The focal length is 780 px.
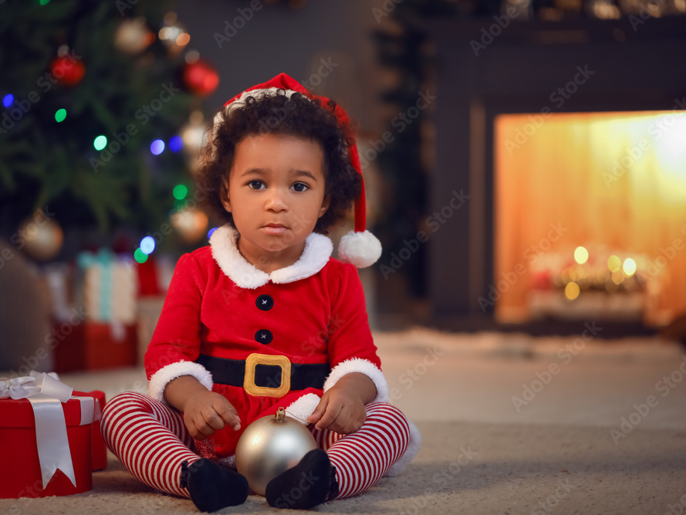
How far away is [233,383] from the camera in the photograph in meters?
1.19

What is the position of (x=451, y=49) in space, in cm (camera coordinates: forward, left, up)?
(352, -49, 93)

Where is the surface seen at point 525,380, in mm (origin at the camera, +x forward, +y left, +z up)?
(2311, -538, -363)

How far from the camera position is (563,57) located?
3.40 metres

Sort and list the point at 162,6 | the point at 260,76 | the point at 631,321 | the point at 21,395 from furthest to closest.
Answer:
the point at 260,76 → the point at 631,321 → the point at 162,6 → the point at 21,395

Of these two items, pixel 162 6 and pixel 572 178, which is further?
pixel 572 178

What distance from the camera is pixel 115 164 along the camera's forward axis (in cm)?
270

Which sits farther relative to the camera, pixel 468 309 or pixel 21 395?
pixel 468 309

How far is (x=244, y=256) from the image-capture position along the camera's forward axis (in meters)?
1.26

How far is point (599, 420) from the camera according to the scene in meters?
1.72

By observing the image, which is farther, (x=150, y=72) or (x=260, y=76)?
(x=260, y=76)

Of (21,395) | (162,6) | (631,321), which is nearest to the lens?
(21,395)

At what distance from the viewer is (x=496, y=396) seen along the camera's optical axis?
2.03 meters

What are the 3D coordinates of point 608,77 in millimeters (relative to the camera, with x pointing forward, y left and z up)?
(3368, -1143, 774)

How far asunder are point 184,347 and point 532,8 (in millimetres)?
3157

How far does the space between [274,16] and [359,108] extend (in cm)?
77

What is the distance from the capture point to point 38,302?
7.24ft

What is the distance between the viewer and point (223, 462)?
118 centimetres

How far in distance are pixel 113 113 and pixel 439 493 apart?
6.90 feet

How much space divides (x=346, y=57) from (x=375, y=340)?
1.65 m

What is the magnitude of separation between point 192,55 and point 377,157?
1295 millimetres

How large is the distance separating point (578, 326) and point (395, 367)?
1186mm

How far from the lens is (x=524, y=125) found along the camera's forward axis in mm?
3543
